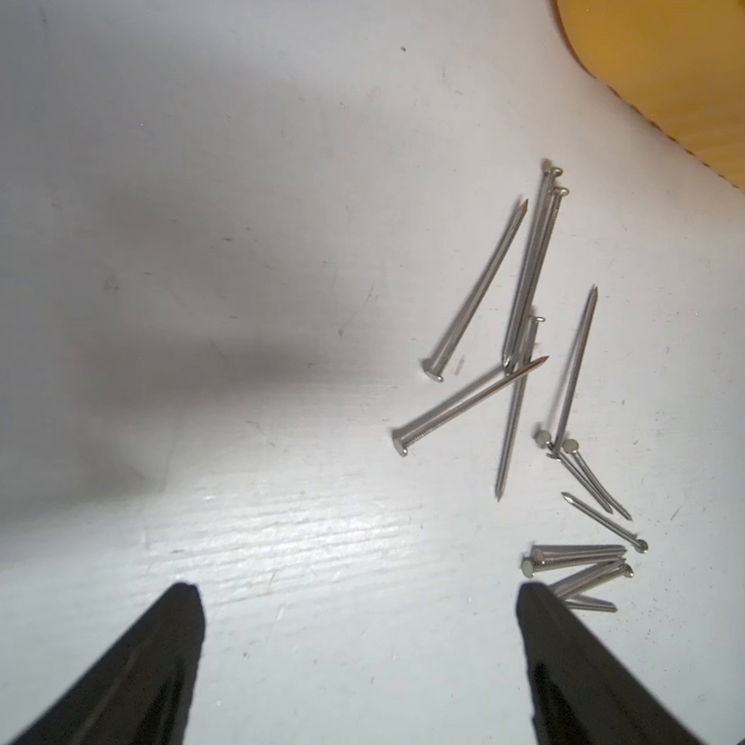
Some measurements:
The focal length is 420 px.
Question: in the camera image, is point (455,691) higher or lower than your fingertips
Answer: lower

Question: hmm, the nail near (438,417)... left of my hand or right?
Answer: right

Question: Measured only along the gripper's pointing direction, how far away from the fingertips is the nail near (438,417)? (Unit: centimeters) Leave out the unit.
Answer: 7.1

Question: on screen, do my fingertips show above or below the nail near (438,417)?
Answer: below

